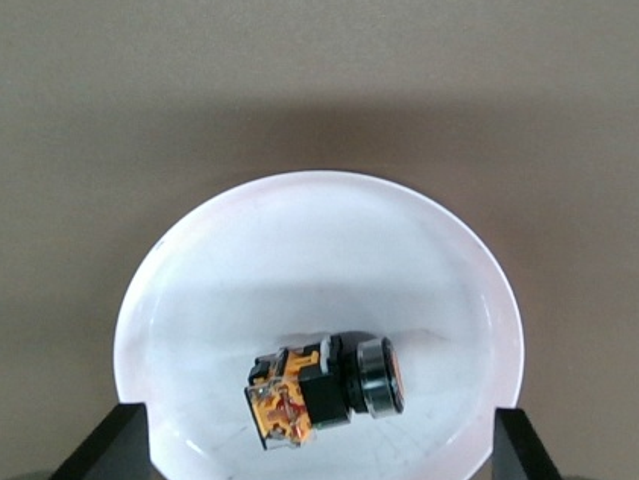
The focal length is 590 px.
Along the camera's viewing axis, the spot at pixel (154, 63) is 0.25 metres out.
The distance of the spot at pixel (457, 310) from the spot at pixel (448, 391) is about 0.04 metres.
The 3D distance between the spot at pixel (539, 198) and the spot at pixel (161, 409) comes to 0.20 metres.
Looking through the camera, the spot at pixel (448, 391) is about 0.29 metres away.
